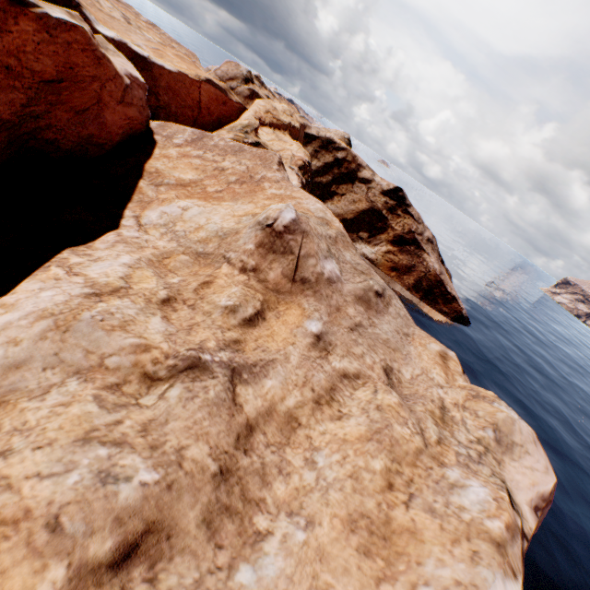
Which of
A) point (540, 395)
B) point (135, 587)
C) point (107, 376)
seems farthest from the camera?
point (540, 395)

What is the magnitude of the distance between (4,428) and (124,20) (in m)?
43.1

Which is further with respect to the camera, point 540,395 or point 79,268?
point 540,395

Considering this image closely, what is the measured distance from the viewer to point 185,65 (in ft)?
96.2

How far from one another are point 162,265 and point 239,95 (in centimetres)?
4231

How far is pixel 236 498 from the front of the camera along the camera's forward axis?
22.2 ft

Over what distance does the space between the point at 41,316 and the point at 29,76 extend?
400 inches

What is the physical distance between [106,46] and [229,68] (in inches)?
1348

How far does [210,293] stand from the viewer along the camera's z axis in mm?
11258

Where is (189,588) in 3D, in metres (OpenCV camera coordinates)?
(-1.86, 5.16, 5.19)

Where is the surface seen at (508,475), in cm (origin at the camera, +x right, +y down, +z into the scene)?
(671, 567, 928)

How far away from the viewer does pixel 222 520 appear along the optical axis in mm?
6305

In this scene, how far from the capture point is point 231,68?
4441 cm

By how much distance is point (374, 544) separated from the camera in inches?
265

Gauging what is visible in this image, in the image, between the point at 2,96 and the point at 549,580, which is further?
the point at 549,580

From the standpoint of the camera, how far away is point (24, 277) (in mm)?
9242

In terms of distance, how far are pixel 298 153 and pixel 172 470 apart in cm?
3189

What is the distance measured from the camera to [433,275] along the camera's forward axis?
40375 mm

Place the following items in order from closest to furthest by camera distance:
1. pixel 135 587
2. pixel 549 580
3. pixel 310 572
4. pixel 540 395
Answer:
pixel 135 587, pixel 310 572, pixel 549 580, pixel 540 395

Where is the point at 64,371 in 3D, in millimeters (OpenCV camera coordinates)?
(-5951, 1960, 7602)

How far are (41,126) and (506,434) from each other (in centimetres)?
2321

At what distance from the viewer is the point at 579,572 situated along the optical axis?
1808 centimetres

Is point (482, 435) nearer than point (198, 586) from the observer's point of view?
No
